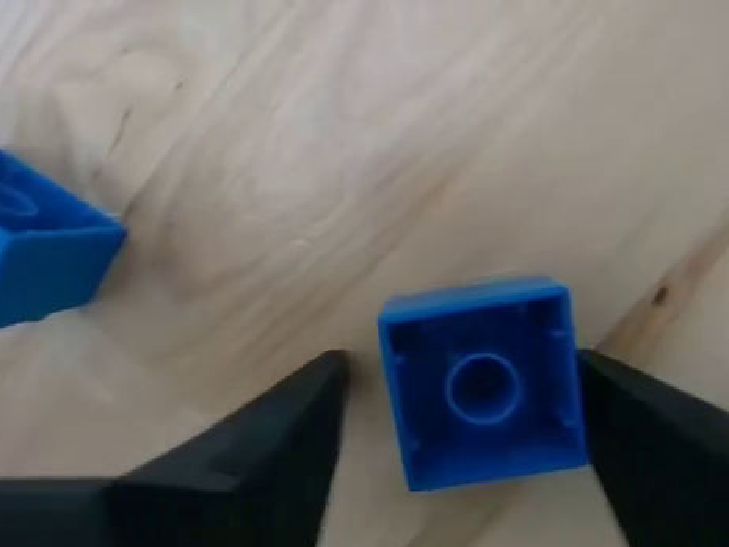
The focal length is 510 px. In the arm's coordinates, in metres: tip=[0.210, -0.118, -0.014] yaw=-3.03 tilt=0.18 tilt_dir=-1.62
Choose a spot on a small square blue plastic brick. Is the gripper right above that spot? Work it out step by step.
Small square blue plastic brick: at (477, 339)
Going straight down, the gripper lands at: (454, 376)
Gap right in the picture ≈ 0.003 m
Gap up in the picture ≈ 0.011 m
Picture right, in the arm's axes = (cos(yaw), sin(yaw)) = (cos(-3.03), sin(-3.03)) = (-0.994, -0.111)
Picture up, in the arm's axes = (-sin(yaw), cos(yaw)) = (0.111, -0.994)
Move = gap right × picture right + gap up × picture up = 0.003 × (-0.994, -0.111) + 0.011 × (0.111, -0.994) = (-0.002, -0.011) m
Target = tip + move = (0.210, -0.118) + (-0.002, -0.011) = (0.208, -0.129) m
Distance to move = √((-0.002)² + (-0.011)²) = 0.011 m
Lined up (within 0.02 m)? 0.011 < 0.02, so yes
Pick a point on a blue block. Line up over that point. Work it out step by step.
Blue block: at (11, 248)
Going straight down, the gripper lands at: (454, 376)
Gap right in the picture ≈ -0.071 m
Gap up in the picture ≈ 0.031 m
Picture right, in the arm's axes = (cos(yaw), sin(yaw)) = (cos(-3.03), sin(-3.03)) = (-0.994, -0.111)
Picture up, in the arm's axes = (-sin(yaw), cos(yaw)) = (0.111, -0.994)
Move = gap right × picture right + gap up × picture up = -0.071 × (-0.994, -0.111) + 0.031 × (0.111, -0.994) = (0.074, -0.023) m
Target = tip + move = (0.210, -0.118) + (0.074, -0.023) = (0.284, -0.141) m
Distance to move = √(0.074² + (-0.023)²) = 0.077 m
Lined up to begin with (within 0.02 m)? 0.077 ≥ 0.02, so no
